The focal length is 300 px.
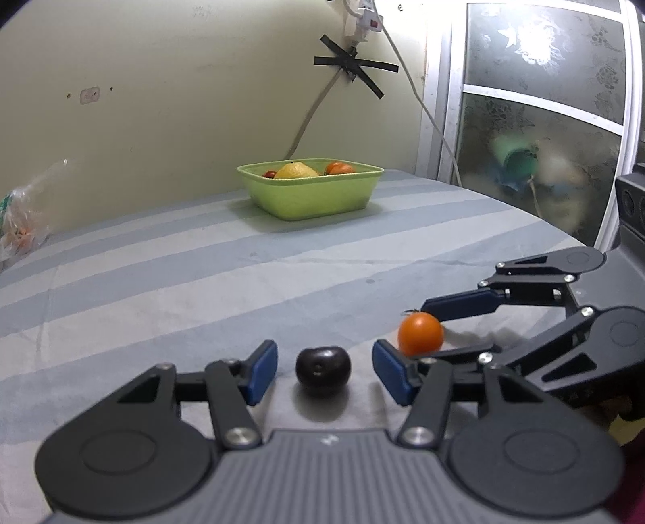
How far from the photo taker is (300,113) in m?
0.537

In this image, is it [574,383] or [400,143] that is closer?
[574,383]

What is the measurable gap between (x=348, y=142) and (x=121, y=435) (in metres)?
0.681

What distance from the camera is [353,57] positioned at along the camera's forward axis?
52.1 cm

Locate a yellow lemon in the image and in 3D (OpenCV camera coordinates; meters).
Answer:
(296, 169), at (-0.042, -0.137, 0.363)

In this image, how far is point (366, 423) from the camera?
142mm

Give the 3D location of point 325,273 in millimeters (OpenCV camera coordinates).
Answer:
(-3, -4, 264)

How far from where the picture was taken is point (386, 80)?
0.599 meters

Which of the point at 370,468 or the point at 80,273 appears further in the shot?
the point at 80,273

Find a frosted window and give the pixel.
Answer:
(541,161)

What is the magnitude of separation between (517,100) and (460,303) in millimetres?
650

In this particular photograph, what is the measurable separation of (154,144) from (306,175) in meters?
0.289

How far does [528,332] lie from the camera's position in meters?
0.202

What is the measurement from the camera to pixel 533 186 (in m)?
0.579

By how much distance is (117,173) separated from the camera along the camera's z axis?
0.392 metres

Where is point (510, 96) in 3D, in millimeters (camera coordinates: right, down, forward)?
(434, -435, 525)

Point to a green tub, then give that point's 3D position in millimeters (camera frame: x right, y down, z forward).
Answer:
[315, 198], at (-18, -96, 355)

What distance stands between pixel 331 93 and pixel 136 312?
56.6cm

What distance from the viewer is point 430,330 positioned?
0.171 meters
